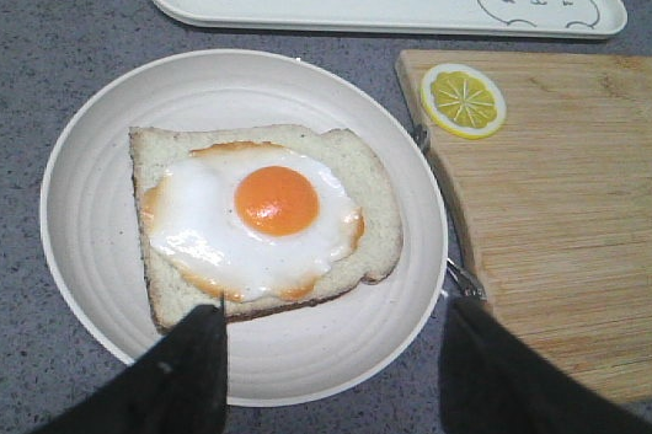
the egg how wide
About 8.7 centimetres, judging by the image.
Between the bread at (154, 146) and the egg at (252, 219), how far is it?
The distance is about 6.3 centimetres.
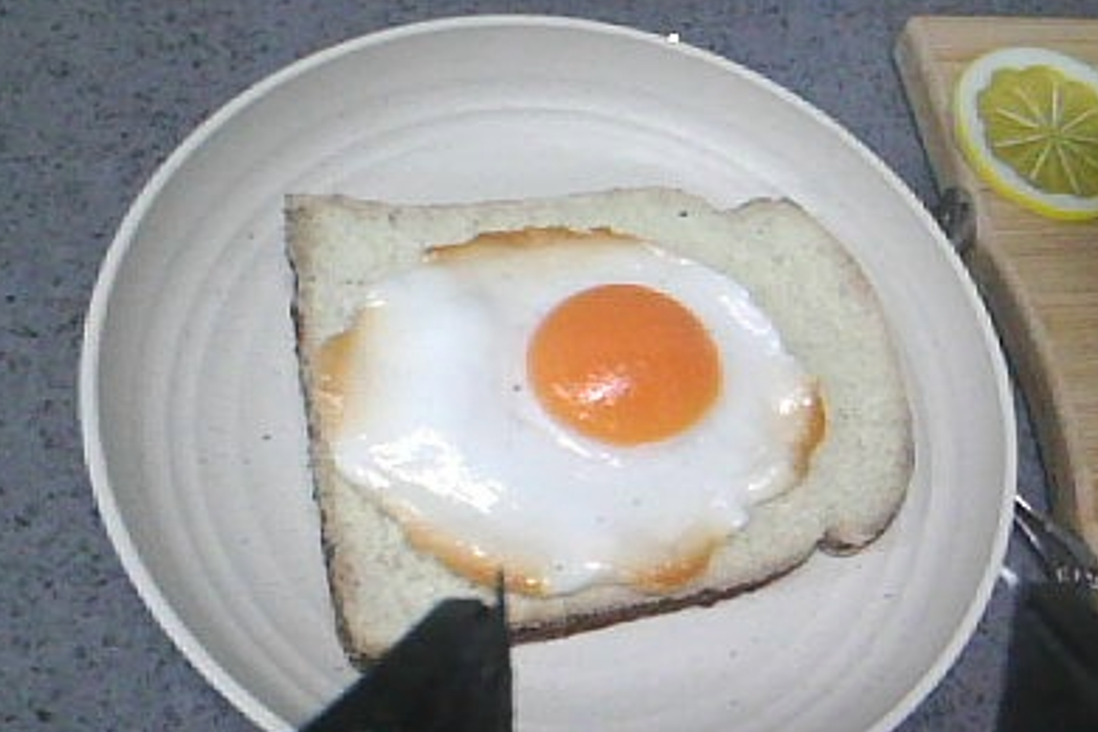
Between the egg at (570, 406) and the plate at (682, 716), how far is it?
The distance is about 6.8 centimetres.
